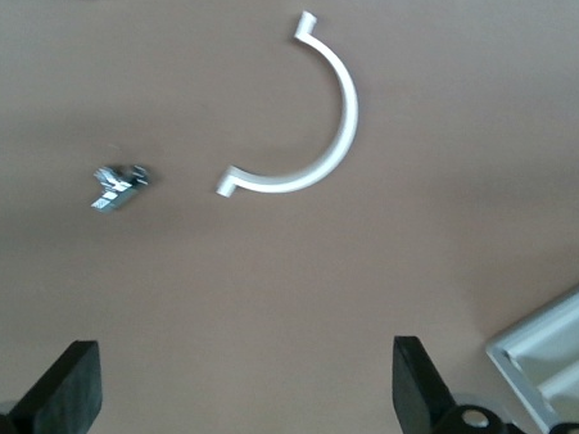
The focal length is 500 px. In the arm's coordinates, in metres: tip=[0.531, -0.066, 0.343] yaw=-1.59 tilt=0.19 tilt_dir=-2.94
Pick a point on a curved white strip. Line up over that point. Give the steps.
Curved white strip: pixel (234, 179)
Going straight down, the gripper lands at: (254, 132)
Gap right in the image ≈ -0.021 m
Gap up in the image ≈ -0.042 m
Image right, in the arm's axes = (cos(yaw), sin(yaw)) = (cos(-1.59), sin(-1.59)) = (-0.019, -1.000)
Image up, in the arm's axes = (-sin(yaw), cos(yaw)) = (1.000, -0.019)
Move = gap right × image right + gap up × image up = -0.021 × (-0.019, -1.000) + (-0.042) × (1.000, -0.019) = (-0.042, 0.022) m
Target = tip + move = (0.531, -0.066) + (-0.042, 0.022) = (0.489, -0.044) m
Distance to move = √((-0.042)² + 0.022²) = 0.047 m
Lined up before moving (within 0.02 m)? 0.047 ≥ 0.02, so no
